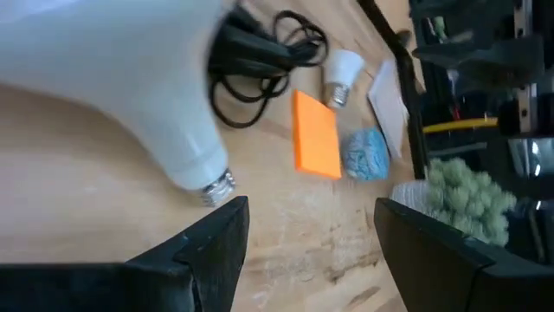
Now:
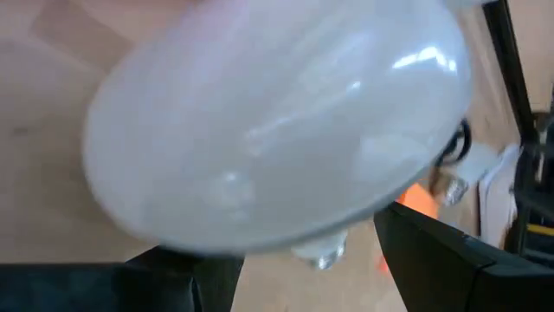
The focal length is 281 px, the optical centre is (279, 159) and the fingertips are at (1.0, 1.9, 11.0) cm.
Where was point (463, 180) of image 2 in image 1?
[341, 83]
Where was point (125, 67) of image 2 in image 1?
out of view
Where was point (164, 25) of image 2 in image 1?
out of view
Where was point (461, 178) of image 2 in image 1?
[339, 82]
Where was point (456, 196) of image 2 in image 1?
[341, 96]
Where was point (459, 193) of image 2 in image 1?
[342, 93]
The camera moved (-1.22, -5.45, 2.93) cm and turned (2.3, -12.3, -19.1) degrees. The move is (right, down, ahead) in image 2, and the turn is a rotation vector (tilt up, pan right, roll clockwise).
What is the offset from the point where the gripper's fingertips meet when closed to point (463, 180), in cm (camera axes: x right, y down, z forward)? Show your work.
Match in image 1: (341, 83)
Lens distortion: small
With the camera's turn undone = (341, 83) rotated by (-2.3, 12.3, 19.1) degrees = (429, 126)
Disparity in y = 126 - 180 = -54 px
Pixels from centre = 126 - 159 = -33 px
Depth = (focal length * move down - pixels from centre * move ahead) / disparity = (281 * (-5.45) - (-33) * 2.93) / (-54) = (-1531.45 - (-96.69)) / (-54) = -1434.76 / (-54) = 26.6 cm
Right of the camera ~ 17.7 cm
Down from the camera ~ 2.1 cm
From the fingertips = (right, down, depth) - fingertips = (17.7, 2.1, 26.6) - (1.0, 1.9, 11.0) = (16.7, 0.2, 15.6) cm
Between the fingers? no
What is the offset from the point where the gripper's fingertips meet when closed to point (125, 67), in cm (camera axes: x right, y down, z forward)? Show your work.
Match in image 1: out of view, so can't triangulate
Depth by eye ~ 9.5 cm
Right of the camera = (x - centre x) * depth / focal length = (125 - 279) * 9.5 / 281 = -5.2 cm
Down from the camera = (y - centre y) * depth / focal length = (67 - 159) * 9.5 / 281 = -3.1 cm
From the fingertips = (right, down, depth) - fingertips = (-5.2, -3.1, 9.5) - (1.0, 1.9, 11.0) = (-6.2, -5.0, -1.5) cm
Between the fingers? no
